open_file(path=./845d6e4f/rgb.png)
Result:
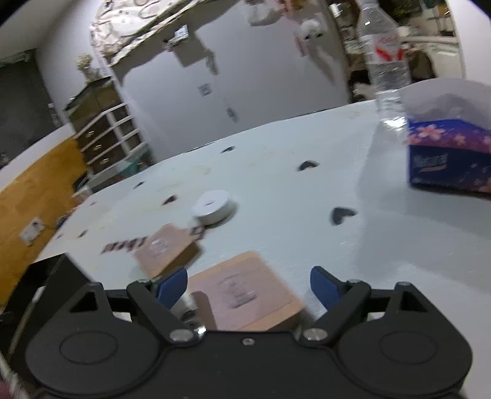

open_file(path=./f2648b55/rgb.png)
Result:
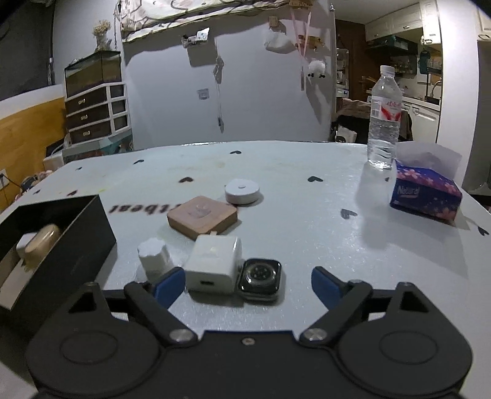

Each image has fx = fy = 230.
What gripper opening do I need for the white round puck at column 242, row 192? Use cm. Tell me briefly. Somewhere near 4.9 cm.
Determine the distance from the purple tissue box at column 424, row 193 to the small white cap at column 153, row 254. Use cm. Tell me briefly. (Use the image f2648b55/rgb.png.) Roughly 34.1 cm.
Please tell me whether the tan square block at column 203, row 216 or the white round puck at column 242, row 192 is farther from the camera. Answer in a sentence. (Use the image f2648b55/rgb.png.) That's the white round puck.
